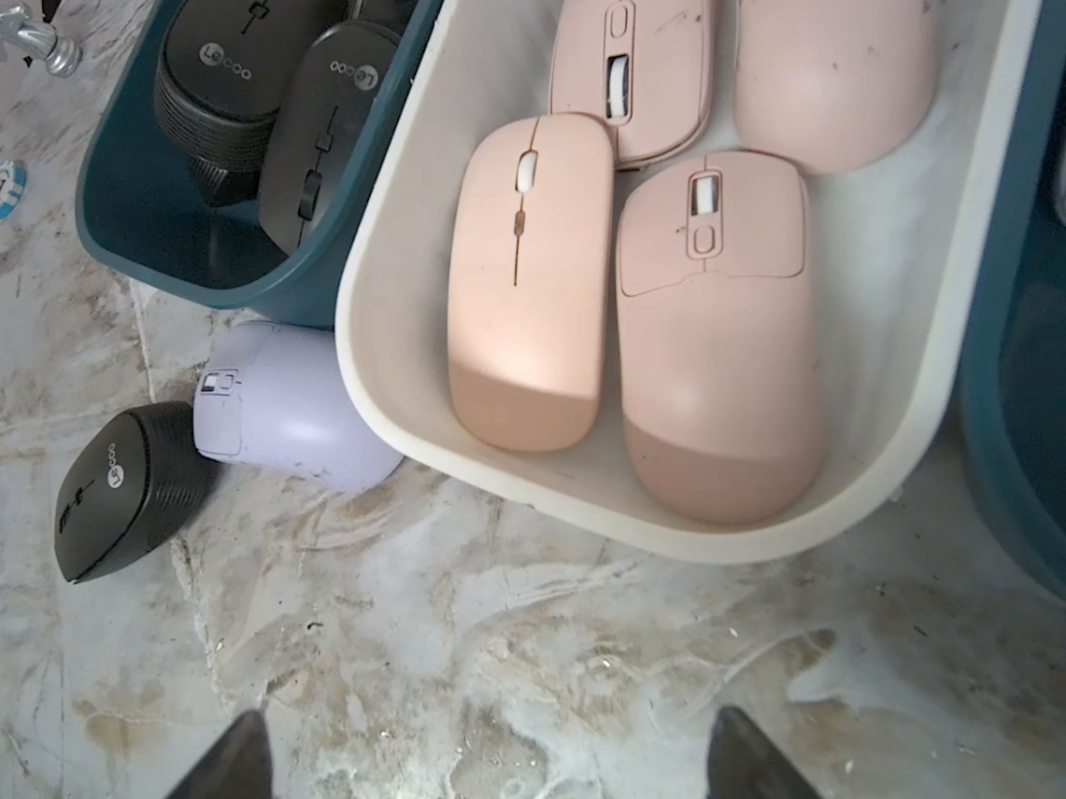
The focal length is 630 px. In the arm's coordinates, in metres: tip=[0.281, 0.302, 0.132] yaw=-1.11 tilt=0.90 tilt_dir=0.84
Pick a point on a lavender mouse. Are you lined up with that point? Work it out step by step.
Lavender mouse: pixel (286, 418)
Where the gripper would land, going straight down: (654, 693)
Gap right in the picture ≈ -0.121 m
Gap up in the picture ≈ 0.086 m
Picture right, in the arm's axes = (cos(yaw), sin(yaw)) = (cos(-1.11), sin(-1.11)) = (0.445, -0.896)
Picture up, in the arm's axes = (-sin(yaw), cos(yaw)) = (0.896, 0.445)
Move = gap right × picture right + gap up × picture up = -0.121 × (0.445, -0.896) + 0.086 × (0.896, 0.445) = (0.023, 0.147) m
New position = tip + move = (0.281, 0.302) + (0.023, 0.147) = (0.304, 0.449) m
Distance to move = √(0.023² + 0.147²) = 0.149 m
Lined up (within 0.02 m)? 0.149 ≥ 0.02, so no
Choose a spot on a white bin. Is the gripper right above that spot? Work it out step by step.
White bin: pixel (383, 297)
Where the gripper would land, going straight down: (654, 693)
Gap right in the picture ≈ -0.066 m
Gap up in the picture ≈ 0.112 m
Picture right, in the arm's axes = (cos(yaw), sin(yaw)) = (cos(-1.11), sin(-1.11)) = (0.445, -0.896)
Picture up, in the arm's axes = (-sin(yaw), cos(yaw)) = (0.896, 0.445)
Move = gap right × picture right + gap up × picture up = -0.066 × (0.445, -0.896) + 0.112 × (0.896, 0.445) = (0.071, 0.109) m
New position = tip + move = (0.281, 0.302) + (0.071, 0.109) = (0.352, 0.411) m
Distance to move = √(0.071² + 0.109²) = 0.130 m
Lined up (within 0.02 m)? 0.130 ≥ 0.02, so no
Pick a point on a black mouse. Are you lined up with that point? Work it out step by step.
Black mouse: pixel (128, 491)
Where the gripper would land, going straight down: (654, 693)
Gap right in the picture ≈ -0.210 m
Gap up in the picture ≈ 0.069 m
Picture right, in the arm's axes = (cos(yaw), sin(yaw)) = (cos(-1.11), sin(-1.11)) = (0.445, -0.896)
Picture up, in the arm's axes = (-sin(yaw), cos(yaw)) = (0.896, 0.445)
Move = gap right × picture right + gap up × picture up = -0.210 × (0.445, -0.896) + 0.069 × (0.896, 0.445) = (-0.032, 0.219) m
New position = tip + move = (0.281, 0.302) + (-0.032, 0.219) = (0.249, 0.521) m
Distance to move = √((-0.032)² + 0.219²) = 0.221 m
Lined up (within 0.02 m)? 0.221 ≥ 0.02, so no
